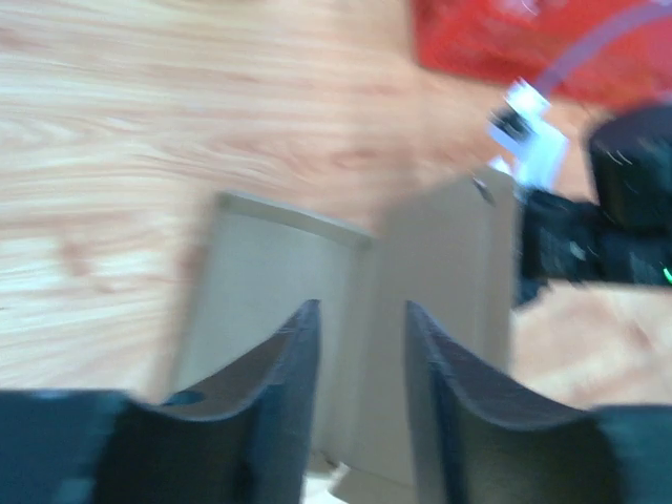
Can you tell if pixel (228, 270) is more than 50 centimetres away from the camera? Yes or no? no
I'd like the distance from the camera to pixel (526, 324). Maybe 48.7 centimetres.
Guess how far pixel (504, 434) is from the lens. Depth: 4.1 centimetres.
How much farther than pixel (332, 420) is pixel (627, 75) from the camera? My estimate is 15.4 centimetres.
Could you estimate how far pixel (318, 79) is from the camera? Maybe 45.9 centimetres.
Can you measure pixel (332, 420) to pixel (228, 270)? 15.5 centimetres or so.
